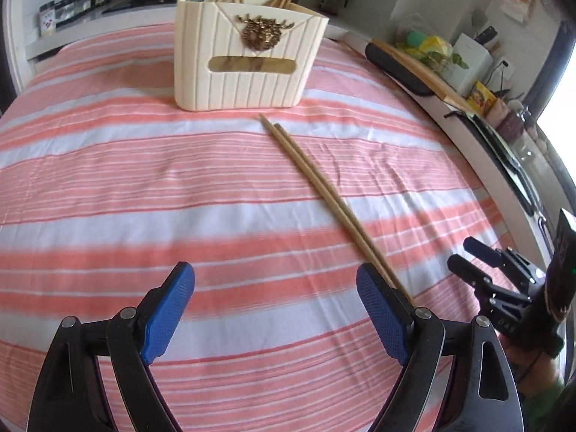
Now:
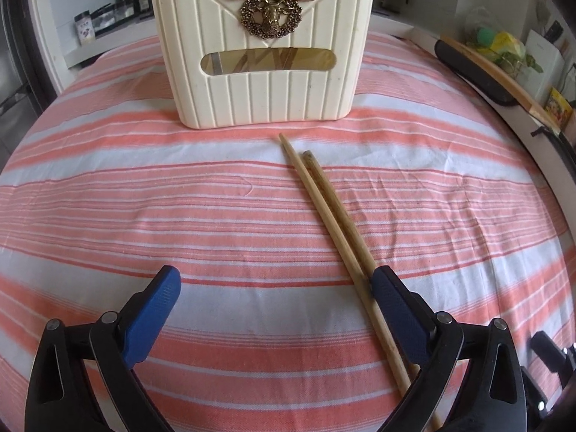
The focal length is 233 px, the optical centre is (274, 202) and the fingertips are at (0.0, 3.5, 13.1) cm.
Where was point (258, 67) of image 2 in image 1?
[239, 68]
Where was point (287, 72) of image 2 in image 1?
[264, 74]
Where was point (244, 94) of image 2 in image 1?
[232, 87]
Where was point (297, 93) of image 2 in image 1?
[267, 88]
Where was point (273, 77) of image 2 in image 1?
[254, 76]
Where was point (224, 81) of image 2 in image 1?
[221, 77]
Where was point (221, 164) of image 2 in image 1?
[222, 134]
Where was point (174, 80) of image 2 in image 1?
[182, 74]
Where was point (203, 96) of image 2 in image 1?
[203, 87]
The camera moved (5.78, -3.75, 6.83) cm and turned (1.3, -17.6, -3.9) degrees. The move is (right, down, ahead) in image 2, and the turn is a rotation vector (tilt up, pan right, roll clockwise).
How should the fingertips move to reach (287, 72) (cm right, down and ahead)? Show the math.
Match in image 1: (264, 74)
Lens distortion: large, but it mostly cancels out here
Corrected for the turn = (264, 74) rotated by (-1.3, 17.6, 3.9) degrees = (346, 78)
Shift in x = 346 − 287 = 59 px
Pixels from centre = 346 − 274 = 72 px
Depth = (focal length × move right − pixels from centre × move ahead) / shift = (233 × 5.78 − 72 × 6.83) / 59 = (1346.74 − 491.76) / 59 = 854.98 / 59 = 14.5 cm
Right of the camera ≈ 1.0 cm
Down from the camera ≈ -9.1 cm
From the fingertips = (right, down, depth) − fingertips = (1.0, -9.1, 14.5) − (0.0, 3.5, 13.1) = (1.0, -12.6, 1.4) cm
Between the fingers? no
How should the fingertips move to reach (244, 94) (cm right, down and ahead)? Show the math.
Match in image 1: (232, 87)
Lens distortion: large, but it mostly cancels out here
Corrected for the turn = (232, 87) rotated by (-1.3, 17.6, 3.9) degrees = (312, 94)
Shift in x = 312 − 244 = 68 px
Pixels from centre = 312 − 274 = 38 px
Depth = (focal length × move right − pixels from centre × move ahead) / shift = (233 × 5.78 − 38 × 6.83) / 68 = (1346.74 − 259.54) / 68 = 1087.2 / 68 = 16.0 cm
Right of the camera ≈ -2.2 cm
Down from the camera ≈ -8.1 cm
From the fingertips = (right, down, depth) − fingertips = (-2.2, -8.1, 16.0) − (0.0, 3.5, 13.1) = (-2.2, -11.6, 2.9) cm
Between the fingers? no
